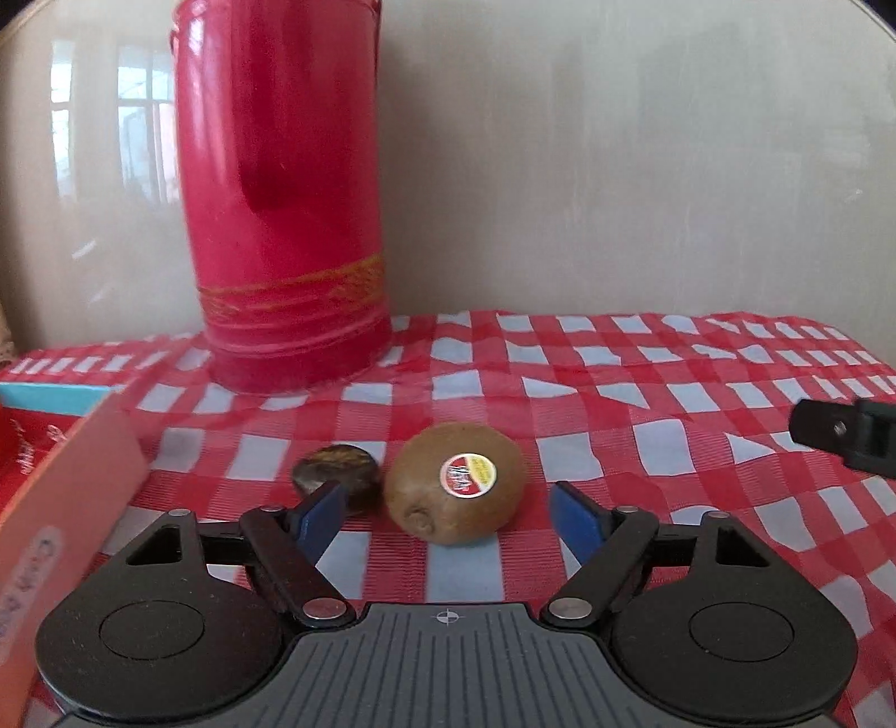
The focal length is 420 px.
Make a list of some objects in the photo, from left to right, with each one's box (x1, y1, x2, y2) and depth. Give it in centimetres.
- red metal pitcher: [172, 0, 390, 394]; 17.1 cm
- brown kiwi fruit: [384, 422, 526, 545]; 14.8 cm

